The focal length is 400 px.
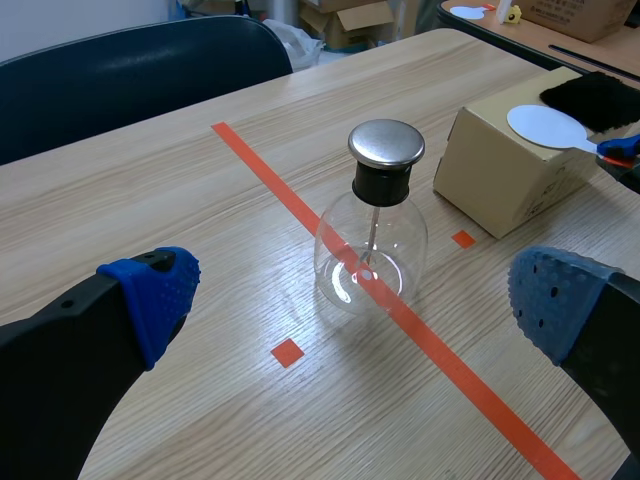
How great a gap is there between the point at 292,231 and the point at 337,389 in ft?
0.553

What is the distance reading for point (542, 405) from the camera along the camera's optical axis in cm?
30.1

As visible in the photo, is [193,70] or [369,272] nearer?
[369,272]

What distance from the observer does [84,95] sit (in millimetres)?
509

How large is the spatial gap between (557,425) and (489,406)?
50 mm

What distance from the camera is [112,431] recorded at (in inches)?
10.89

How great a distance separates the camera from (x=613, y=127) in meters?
0.366

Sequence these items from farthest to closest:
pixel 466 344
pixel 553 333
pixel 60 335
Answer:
1. pixel 466 344
2. pixel 553 333
3. pixel 60 335

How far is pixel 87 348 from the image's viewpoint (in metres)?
0.075

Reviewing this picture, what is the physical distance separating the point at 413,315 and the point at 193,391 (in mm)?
192

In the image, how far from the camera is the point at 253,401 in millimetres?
295

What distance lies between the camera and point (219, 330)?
0.332m

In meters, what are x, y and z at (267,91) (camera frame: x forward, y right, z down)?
(0.580, -0.082, -0.232)

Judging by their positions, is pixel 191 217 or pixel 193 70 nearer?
pixel 191 217

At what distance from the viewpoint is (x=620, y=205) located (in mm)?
452

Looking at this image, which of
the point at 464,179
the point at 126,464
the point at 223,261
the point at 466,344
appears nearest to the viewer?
the point at 126,464

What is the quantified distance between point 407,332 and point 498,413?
0.091 metres

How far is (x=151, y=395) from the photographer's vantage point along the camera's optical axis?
0.966 ft

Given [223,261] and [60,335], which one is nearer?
[60,335]

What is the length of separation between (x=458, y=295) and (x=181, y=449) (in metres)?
0.261

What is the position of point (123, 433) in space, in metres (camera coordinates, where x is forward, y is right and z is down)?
(0.276, -0.142, 0.132)

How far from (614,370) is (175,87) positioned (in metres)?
0.615

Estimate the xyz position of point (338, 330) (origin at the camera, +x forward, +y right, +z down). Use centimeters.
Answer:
(33.6, 1.3, 7.0)
